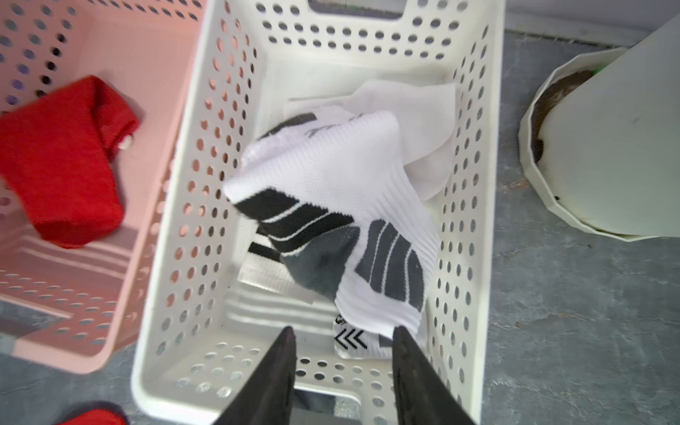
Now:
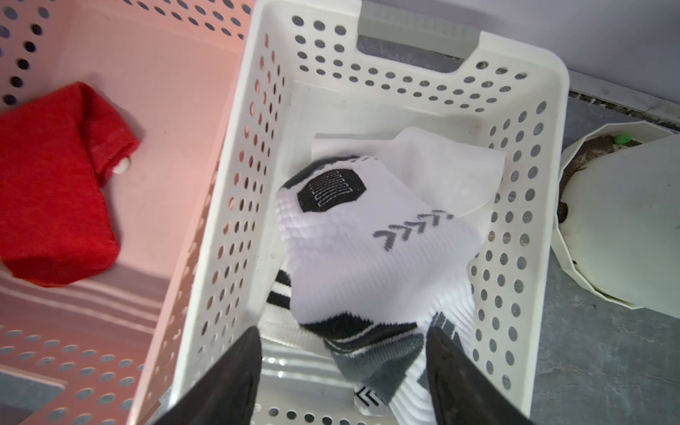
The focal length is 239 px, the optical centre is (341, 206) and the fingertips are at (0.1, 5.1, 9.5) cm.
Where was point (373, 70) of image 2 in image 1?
[330, 29]
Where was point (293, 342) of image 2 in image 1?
[272, 286]
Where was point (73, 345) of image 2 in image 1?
[85, 293]
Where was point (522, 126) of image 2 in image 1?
[473, 57]
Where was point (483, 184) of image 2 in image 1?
[441, 118]
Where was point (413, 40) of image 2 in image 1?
out of view
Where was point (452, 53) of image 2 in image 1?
out of view
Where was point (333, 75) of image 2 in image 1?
[298, 43]
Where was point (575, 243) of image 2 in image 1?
[554, 177]
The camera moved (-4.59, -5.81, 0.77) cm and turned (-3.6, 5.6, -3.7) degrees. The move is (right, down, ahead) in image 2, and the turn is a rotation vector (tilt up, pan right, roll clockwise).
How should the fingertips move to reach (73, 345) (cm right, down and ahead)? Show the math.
Match in image 1: (85, 293)
Lens distortion: small
Corrected for the turn = (85, 293) rotated by (3.6, -5.6, 3.7) degrees = (30, 267)
Parallax in y = 267 − 345 = -78 px
Pixels from centre = 267 − 206 = 61 px
Depth = (focal length × move down − pixels from centre × move ahead) ÷ parallax = (239 × (-5.81) − 61 × 0.77) ÷ (-78) = (-1388.59 − 46.97) ÷ (-78) = -1435.56 ÷ (-78) = 18.4 cm
Right of the camera ≈ -20.7 cm
Down from the camera ≈ 9.9 cm
From the fingertips = (right, down, depth) − fingertips = (-20.7, 9.9, 18.4) − (0.1, 5.1, 9.5) = (-20.8, 4.8, 8.9) cm
Would the fingertips close on that exact spot? no
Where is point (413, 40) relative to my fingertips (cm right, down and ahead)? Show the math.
Match in image 1: out of view, so can't triangulate
Depth by eye ≈ 16.0 cm
Right of the camera ≈ 4.8 cm
Down from the camera ≈ -10.4 cm
From the fingertips = (right, down, depth) − fingertips = (4.8, -10.4, 16.0) − (0.1, 5.1, 9.5) = (4.7, -15.5, 6.5) cm
Would the fingertips close on that exact spot? no
